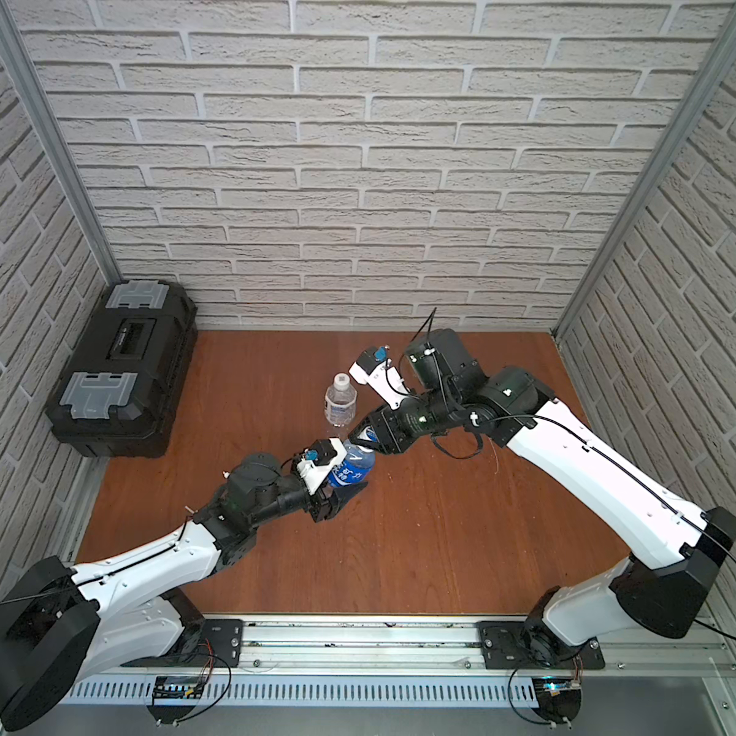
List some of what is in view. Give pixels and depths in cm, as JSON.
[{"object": "clear labelled standing bottle", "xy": [341, 403], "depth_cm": 87.1}, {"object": "aluminium base rail", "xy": [327, 660], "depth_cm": 74.0}, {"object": "black plastic toolbox", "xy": [119, 392], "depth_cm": 87.0}]
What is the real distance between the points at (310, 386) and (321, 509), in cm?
46.5
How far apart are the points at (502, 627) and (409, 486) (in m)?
0.295
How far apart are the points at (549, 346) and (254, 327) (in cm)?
81.4
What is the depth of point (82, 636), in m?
0.412
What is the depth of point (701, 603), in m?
0.395
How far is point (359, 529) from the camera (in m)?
0.887
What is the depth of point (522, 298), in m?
1.189
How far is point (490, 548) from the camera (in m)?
0.870
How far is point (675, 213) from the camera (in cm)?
86.4
